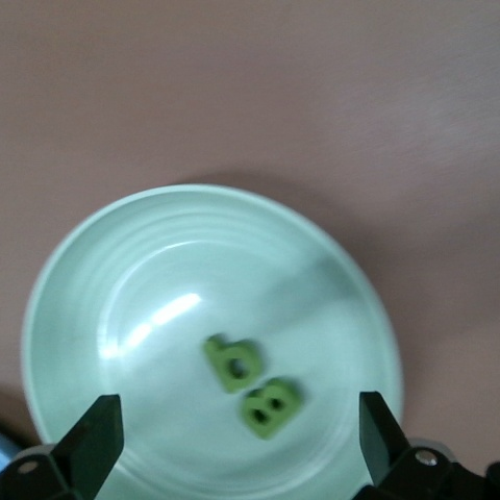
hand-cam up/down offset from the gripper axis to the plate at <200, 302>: Up 25 millimetres
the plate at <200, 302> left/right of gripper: Left
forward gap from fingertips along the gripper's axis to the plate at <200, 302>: 62 millimetres
